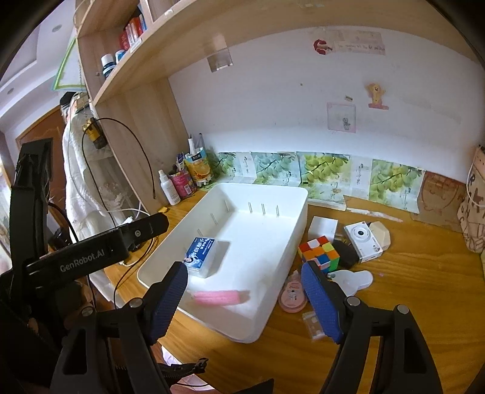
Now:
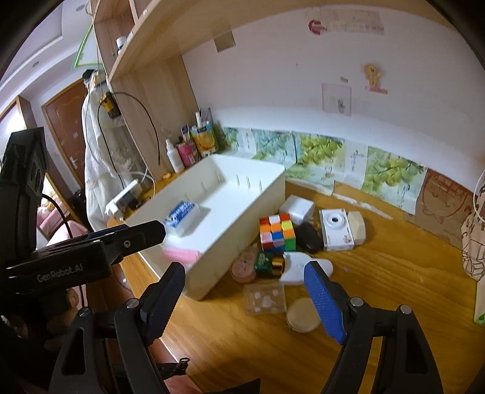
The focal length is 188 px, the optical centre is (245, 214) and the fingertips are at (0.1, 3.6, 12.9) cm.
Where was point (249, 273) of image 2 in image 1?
[302, 301]
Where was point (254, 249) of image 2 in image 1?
[296, 277]
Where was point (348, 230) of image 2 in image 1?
[374, 239]
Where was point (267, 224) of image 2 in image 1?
[308, 250]
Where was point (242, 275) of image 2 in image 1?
[295, 305]
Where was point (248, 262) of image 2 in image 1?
[296, 291]
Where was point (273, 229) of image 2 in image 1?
[317, 253]
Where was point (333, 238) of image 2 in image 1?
[364, 250]
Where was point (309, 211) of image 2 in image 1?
[336, 229]
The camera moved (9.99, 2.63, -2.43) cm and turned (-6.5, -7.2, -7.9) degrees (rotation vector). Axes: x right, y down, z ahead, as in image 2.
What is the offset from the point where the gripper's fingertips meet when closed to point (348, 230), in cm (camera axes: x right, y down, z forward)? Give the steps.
Same point in image 1: (374, 239)
Lens distortion: too large to triangulate
Estimated depth: about 30.1 cm
Right of the camera: about 18.6 cm
Down from the camera: about 2.9 cm
Offset = (right, down, depth) - fingertips = (18.6, 2.9, 30.1) - (0.1, 3.6, 12.9) = (18.5, -0.7, 17.2) cm
Between the fingers? no
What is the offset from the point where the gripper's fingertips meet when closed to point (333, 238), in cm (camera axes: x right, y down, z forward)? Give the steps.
Same point in image 1: (364, 250)
Lens distortion: too large to triangulate
Estimated depth: about 30.0 cm
Right of the camera: about 15.4 cm
Down from the camera: about 4.2 cm
Offset = (right, down, depth) - fingertips = (15.4, 4.2, 30.0) - (0.1, 3.6, 12.9) = (15.3, 0.6, 17.1) cm
Between the fingers? no
